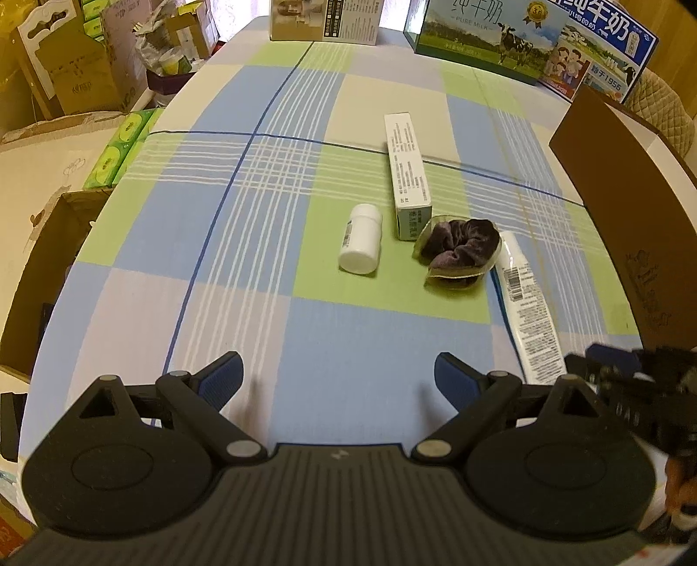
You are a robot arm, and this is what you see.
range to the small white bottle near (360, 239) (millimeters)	217
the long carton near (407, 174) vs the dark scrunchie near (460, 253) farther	long carton
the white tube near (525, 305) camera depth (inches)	8.6
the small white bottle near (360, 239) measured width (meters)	0.025
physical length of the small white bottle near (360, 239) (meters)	0.052
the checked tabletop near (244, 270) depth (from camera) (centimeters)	22.4
